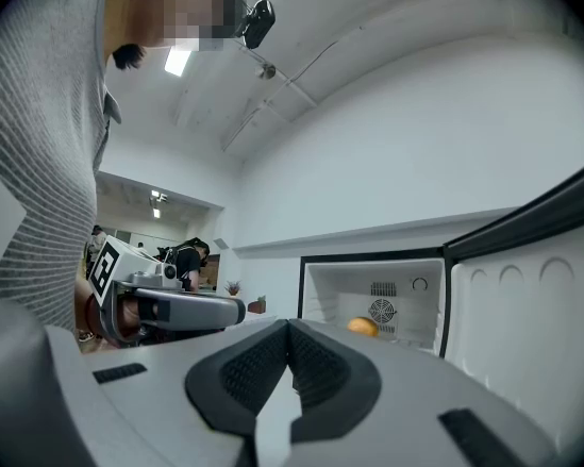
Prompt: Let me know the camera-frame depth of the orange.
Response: Approximately 41 cm

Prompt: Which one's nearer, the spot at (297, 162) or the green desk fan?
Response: Not in the image

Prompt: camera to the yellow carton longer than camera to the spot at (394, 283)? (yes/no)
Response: Not found

